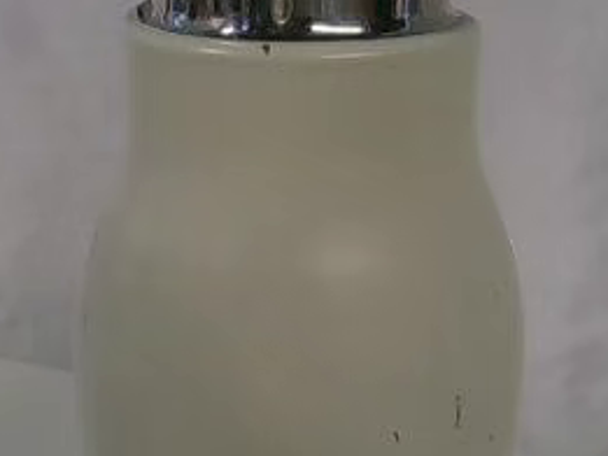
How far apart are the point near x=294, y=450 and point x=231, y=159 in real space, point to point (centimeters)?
3.9 centimeters
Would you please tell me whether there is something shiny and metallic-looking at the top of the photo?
Yes, there is a shiny, silver-coloured part at the top.
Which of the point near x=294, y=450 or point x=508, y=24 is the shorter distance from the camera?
the point near x=294, y=450
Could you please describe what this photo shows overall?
The photo is a close-up of a smooth, cream or pale beige object with a narrower upper part that widens into rounded shoulders, topped by a shiny, chrome-like rim. Its surface has a few small dark marks or chips. The background is plain, pale grey and blurry.
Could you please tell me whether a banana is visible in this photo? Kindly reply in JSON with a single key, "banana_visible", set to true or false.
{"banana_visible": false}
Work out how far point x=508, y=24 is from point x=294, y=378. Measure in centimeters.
39.9 centimeters
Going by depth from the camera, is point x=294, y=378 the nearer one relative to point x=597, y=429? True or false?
true
